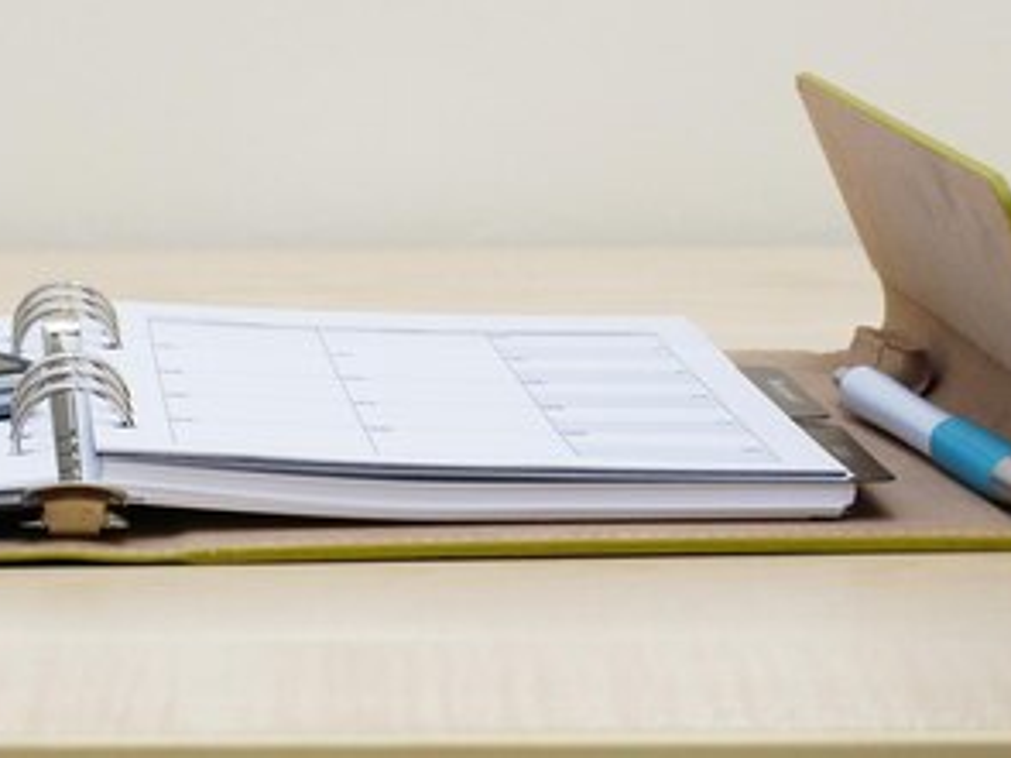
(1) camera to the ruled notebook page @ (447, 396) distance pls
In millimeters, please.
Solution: about 753 mm
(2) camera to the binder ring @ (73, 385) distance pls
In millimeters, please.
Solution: about 710 mm
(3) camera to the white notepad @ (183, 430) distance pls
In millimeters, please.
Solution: about 708 mm
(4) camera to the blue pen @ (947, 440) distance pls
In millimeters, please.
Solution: about 730 mm
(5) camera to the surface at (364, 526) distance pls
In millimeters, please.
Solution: about 699 mm
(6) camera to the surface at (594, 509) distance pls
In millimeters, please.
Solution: about 699 mm
